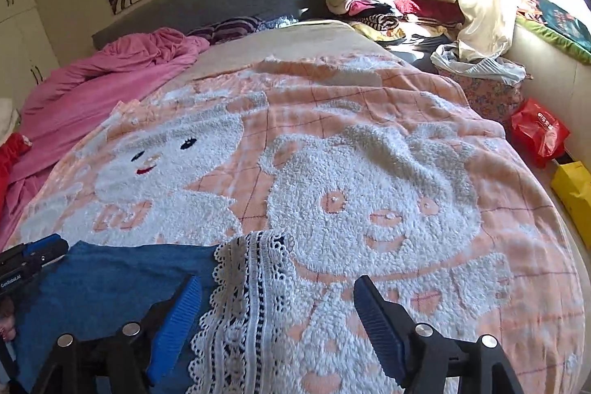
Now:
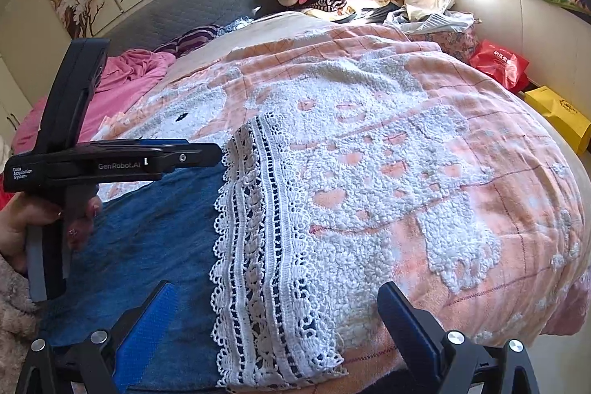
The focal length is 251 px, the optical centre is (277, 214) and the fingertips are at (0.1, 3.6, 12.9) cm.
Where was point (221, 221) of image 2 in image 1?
[197, 367]
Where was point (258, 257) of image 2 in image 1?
out of view
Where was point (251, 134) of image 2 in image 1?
[247, 265]
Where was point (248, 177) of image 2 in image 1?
[231, 331]
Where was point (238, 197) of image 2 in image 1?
[217, 353]
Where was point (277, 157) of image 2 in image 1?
[270, 318]
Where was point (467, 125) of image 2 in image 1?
[511, 289]
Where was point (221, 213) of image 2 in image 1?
[198, 358]
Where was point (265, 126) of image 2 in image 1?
[264, 260]
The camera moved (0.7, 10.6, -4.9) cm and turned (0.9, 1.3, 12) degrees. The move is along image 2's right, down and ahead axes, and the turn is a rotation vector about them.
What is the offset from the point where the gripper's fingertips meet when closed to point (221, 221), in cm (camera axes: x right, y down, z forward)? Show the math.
In image 1: (197, 367)
Lens distortion: too large to triangulate
Depth ≈ 17.5 cm
Right of the camera = (x - centre x) × depth / focal length = (221 - 277) × 17.5 / 251 = -3.9 cm
Down from the camera = (y - centre y) × depth / focal length = (221 - 214) × 17.5 / 251 = 0.5 cm
Offset = (right, down, depth) - fingertips = (-3.9, 0.5, 17.5) - (0.1, 3.6, 12.9) = (-4.0, -3.1, 4.6) cm
Between the fingers? no
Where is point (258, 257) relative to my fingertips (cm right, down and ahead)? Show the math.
In image 1: out of view, so can't triangulate
Depth ≈ 13.6 cm
Right of the camera = (x - centre x) × depth / focal length = (258 - 277) × 13.6 / 251 = -1.0 cm
Down from the camera = (y - centre y) × depth / focal length = (257 - 214) × 13.6 / 251 = 2.3 cm
Offset = (right, down, depth) - fingertips = (-1.0, 2.3, 13.6) - (0.1, 3.6, 12.9) = (-1.1, -1.3, 0.7) cm
Between the fingers? maybe
